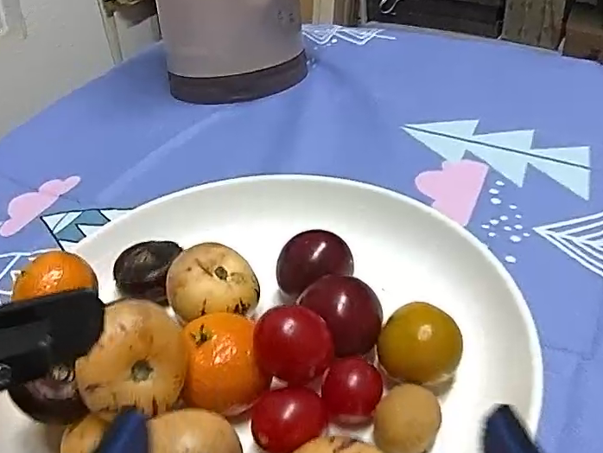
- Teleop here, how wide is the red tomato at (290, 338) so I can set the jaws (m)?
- 0.032 meters.
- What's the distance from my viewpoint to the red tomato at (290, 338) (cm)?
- 20.6 centimeters.
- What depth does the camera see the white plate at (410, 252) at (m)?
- 0.287 meters.
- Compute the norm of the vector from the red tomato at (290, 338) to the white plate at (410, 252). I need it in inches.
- 4.3 inches.
